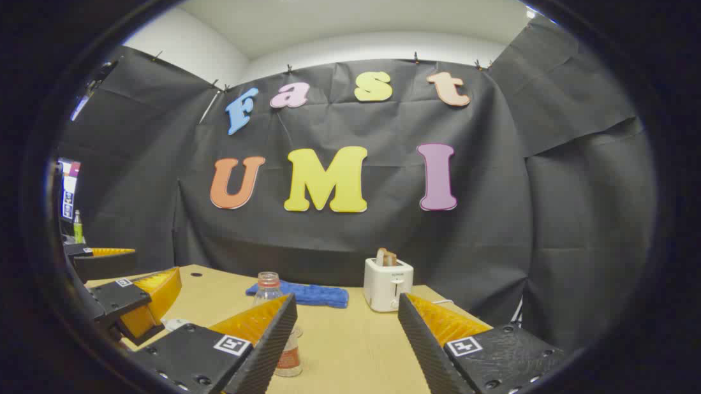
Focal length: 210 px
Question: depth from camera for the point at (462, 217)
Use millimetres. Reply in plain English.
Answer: The distance between the lens and the point at (462, 217) is 721 mm.

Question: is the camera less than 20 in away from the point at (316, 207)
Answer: nope

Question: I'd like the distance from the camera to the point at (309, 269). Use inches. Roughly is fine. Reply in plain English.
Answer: In this image, the depth of the point at (309, 269) is roughly 32 in.

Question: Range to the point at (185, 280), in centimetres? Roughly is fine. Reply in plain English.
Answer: The depth of the point at (185, 280) is 58 cm.

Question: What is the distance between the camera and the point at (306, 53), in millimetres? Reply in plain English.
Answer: In this image, the depth of the point at (306, 53) is roughly 1647 mm.

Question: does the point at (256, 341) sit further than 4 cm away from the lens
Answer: yep

